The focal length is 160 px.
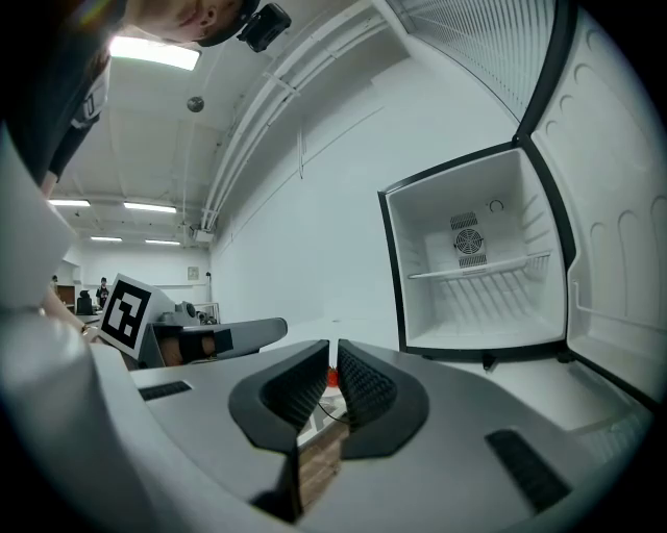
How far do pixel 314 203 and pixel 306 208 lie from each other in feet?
0.314

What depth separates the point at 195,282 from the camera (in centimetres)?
531.4

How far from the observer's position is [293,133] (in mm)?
1565

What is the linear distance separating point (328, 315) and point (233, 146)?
88.37 inches

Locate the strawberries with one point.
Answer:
(331, 378)

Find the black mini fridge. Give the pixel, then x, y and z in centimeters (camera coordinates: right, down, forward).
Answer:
(473, 261), at (44.6, -0.8, 40.5)

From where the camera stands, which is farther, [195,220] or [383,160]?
[195,220]

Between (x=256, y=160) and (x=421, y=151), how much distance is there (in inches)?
106.70

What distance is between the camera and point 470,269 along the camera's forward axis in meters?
0.297

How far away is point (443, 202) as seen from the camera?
414 millimetres

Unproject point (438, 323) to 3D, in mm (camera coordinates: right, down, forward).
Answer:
(347, 196, 450)

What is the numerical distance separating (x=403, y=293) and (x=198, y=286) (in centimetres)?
768.0

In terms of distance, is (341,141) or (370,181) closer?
(370,181)

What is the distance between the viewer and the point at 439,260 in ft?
1.596

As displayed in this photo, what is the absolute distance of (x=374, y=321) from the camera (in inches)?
32.48

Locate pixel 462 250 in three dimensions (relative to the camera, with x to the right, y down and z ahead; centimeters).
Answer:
(41.6, -4.6, 42.7)

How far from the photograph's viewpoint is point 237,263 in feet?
8.717

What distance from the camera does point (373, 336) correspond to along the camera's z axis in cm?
60.9

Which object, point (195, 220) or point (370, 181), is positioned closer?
point (370, 181)

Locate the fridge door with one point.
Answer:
[614,239]
